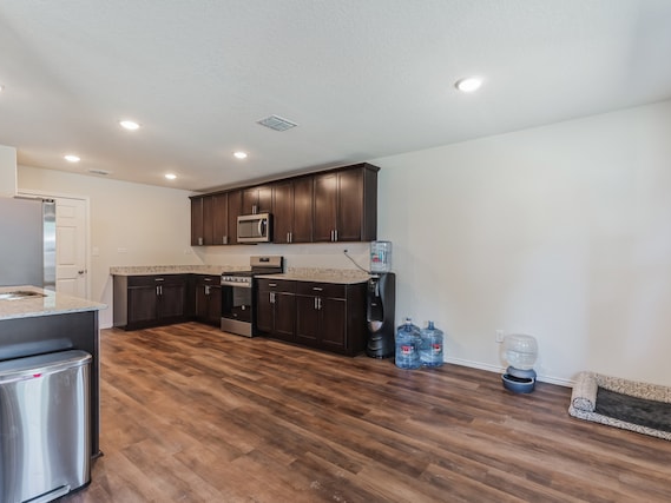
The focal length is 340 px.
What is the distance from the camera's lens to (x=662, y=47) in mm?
1991

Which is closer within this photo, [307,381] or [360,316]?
[307,381]

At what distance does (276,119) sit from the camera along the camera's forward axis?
3.12 metres

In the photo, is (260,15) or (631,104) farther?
(631,104)

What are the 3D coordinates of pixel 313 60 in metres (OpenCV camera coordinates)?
(-0.14, -1.20, 2.17)

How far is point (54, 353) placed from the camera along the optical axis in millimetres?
1931

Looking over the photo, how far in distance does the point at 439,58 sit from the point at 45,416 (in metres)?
2.93

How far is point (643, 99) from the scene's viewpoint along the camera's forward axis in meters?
2.66

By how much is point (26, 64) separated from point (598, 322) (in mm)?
4746

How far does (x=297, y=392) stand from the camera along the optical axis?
3.04m

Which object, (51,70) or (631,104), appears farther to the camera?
(631,104)

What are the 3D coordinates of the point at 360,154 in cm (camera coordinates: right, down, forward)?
(31, -120, 425)

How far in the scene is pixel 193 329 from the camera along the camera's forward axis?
555cm

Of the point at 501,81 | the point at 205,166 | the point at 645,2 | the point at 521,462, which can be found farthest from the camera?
the point at 205,166

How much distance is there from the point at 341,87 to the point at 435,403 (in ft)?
8.54

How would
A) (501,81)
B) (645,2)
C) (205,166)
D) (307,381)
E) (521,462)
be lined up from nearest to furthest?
(645,2) → (521,462) → (501,81) → (307,381) → (205,166)

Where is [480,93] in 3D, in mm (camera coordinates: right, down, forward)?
(1109, -1204, 2584)

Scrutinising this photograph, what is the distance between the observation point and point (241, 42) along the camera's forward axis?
6.54 feet

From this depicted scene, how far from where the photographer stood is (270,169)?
196 inches

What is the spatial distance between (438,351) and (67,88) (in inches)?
160

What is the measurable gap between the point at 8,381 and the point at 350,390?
2.30 meters

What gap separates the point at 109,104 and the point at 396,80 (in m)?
2.30

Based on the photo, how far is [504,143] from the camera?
347 centimetres
